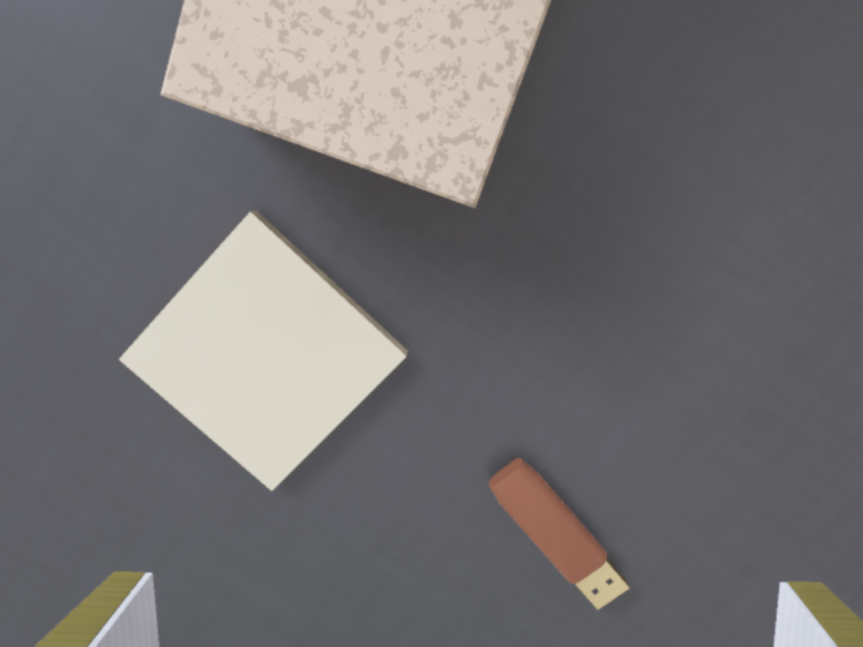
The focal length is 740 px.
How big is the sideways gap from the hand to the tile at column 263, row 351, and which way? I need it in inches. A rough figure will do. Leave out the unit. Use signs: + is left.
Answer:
+2
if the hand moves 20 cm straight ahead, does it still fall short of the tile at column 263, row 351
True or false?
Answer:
False
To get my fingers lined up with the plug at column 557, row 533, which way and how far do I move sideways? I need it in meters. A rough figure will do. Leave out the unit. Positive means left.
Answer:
-0.03
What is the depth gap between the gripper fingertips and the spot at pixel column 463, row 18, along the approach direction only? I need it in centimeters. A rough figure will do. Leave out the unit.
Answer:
6
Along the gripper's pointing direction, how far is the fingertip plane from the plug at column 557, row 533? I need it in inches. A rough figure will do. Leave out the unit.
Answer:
4
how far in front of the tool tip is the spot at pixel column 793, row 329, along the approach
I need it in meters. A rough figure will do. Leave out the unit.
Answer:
0.11
